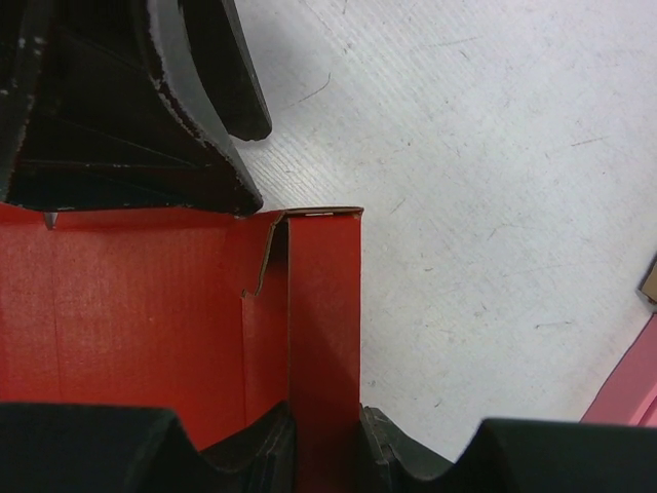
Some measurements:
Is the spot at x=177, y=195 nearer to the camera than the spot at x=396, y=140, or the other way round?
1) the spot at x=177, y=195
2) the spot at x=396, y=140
1
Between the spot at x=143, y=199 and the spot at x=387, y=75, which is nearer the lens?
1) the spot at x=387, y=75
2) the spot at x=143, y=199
2
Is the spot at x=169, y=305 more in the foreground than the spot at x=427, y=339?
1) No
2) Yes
2
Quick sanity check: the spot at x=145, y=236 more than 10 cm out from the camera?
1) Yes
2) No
1
